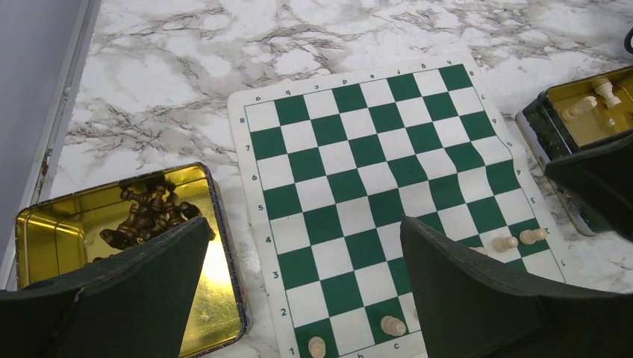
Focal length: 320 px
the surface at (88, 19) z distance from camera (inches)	17.2
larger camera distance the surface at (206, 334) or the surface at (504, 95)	surface at (504, 95)
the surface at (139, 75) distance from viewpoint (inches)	15.7
